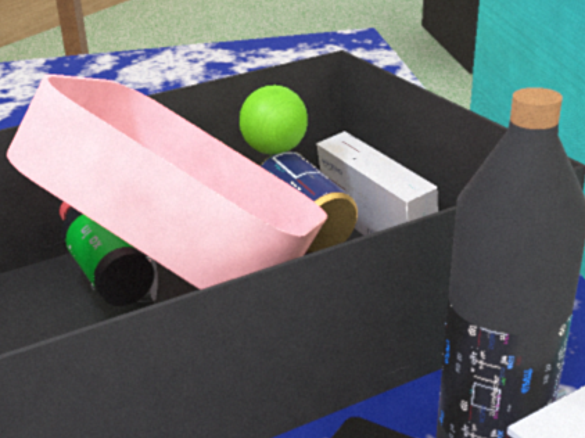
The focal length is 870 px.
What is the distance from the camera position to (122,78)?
155.0 cm

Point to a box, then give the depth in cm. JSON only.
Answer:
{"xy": [376, 185], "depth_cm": 96.4}

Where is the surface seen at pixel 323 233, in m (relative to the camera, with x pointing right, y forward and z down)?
(0.032, 0.922, 0.016)

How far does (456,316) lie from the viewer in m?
0.64

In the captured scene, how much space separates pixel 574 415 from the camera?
2.000 feet

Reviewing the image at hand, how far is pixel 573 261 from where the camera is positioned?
595 mm

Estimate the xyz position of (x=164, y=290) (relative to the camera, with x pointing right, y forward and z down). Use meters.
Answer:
(-0.140, 0.947, 0.078)

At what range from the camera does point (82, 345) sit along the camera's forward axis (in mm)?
605

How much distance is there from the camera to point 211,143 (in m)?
0.89

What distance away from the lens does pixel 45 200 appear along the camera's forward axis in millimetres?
978

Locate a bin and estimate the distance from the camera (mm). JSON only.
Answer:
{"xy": [157, 187], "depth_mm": 683}

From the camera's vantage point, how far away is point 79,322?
0.90 meters

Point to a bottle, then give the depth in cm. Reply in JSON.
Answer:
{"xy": [509, 297], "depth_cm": 59.8}
